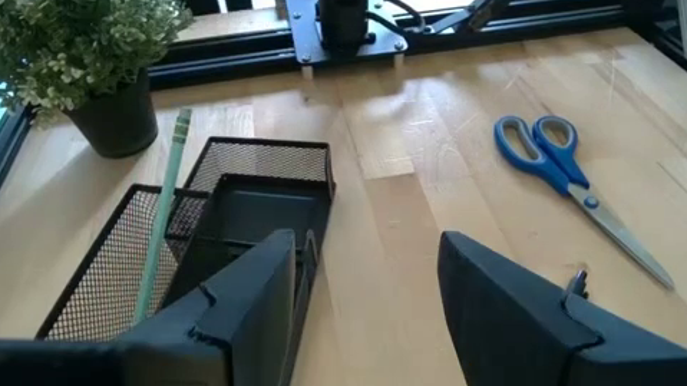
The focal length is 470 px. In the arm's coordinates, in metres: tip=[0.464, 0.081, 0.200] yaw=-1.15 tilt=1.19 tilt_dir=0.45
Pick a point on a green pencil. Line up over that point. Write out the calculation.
Green pencil: at (159, 217)
Going straight down, the gripper lands: below the image
Error right in the image ≈ -0.115 m
Error up in the image ≈ 0.113 m
Image right, in the arm's axes = (cos(yaw), sin(yaw)) = (cos(-1.15), sin(-1.15)) = (0.408, -0.913)
Image up, in the arm's axes = (-sin(yaw), cos(yaw)) = (0.913, 0.408)
Move = error right * image right + error up * image up = -0.115 * (0.408, -0.913) + 0.113 * (0.913, 0.408) = (0.056, 0.151) m
New position = tip + move = (0.464, 0.081) + (0.056, 0.151) = (0.520, 0.232) m
Length of the move = sqrt(0.056^2 + 0.151^2) = 0.161 m
Lined up before the move (within 0.02 m)? 0.161 >= 0.02, so no
